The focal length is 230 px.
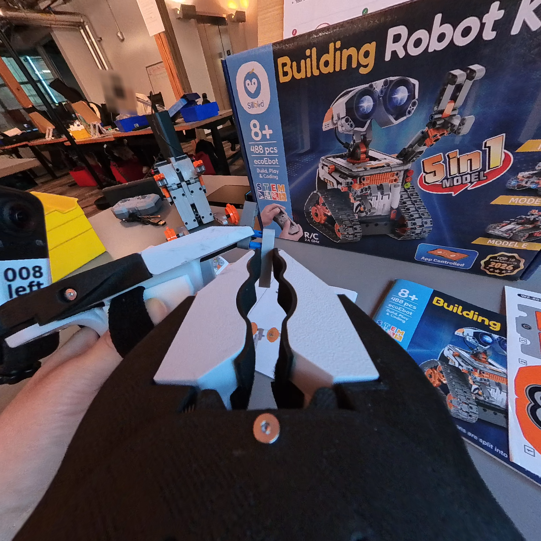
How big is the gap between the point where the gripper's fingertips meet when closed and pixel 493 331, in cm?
21.1

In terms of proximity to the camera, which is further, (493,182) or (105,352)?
(493,182)

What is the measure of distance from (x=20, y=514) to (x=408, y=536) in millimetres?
177

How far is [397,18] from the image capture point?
0.16 m

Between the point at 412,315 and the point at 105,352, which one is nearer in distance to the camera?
the point at 105,352

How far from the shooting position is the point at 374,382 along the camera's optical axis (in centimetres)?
6.4

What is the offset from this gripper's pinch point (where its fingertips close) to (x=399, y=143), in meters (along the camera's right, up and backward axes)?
(0.119, 0.103, -0.054)

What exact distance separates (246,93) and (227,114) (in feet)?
7.87

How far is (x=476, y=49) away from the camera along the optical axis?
15.3 centimetres

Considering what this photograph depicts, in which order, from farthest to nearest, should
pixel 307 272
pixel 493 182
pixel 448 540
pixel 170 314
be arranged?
pixel 493 182 → pixel 307 272 → pixel 170 314 → pixel 448 540

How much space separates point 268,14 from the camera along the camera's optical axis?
302 mm

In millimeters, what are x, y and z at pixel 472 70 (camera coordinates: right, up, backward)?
(142, 141, -159)

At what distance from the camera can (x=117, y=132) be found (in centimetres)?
254.5

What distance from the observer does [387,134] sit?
20.8 centimetres

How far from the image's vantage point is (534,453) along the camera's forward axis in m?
0.14

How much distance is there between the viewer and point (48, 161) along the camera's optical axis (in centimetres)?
425.6

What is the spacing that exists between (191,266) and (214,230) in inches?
1.03

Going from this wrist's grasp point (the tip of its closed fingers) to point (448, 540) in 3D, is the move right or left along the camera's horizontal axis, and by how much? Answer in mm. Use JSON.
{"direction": "right", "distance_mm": 30}

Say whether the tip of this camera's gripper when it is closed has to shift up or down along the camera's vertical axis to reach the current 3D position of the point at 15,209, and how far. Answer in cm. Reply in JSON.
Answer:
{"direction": "up", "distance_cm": 2.7}

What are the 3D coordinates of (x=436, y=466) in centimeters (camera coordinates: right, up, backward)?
(3.3, -3.9, -4.6)

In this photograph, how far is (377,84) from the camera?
7.48 inches

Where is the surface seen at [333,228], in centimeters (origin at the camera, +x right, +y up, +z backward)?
(8.4, 5.6, -30.2)

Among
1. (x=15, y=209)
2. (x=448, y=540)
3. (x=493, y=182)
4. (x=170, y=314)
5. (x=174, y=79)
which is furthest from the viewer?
(x=174, y=79)

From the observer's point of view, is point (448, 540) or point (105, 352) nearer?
point (448, 540)

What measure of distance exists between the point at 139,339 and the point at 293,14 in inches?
16.23

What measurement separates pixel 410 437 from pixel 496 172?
0.24 metres

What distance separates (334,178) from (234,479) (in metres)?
0.27
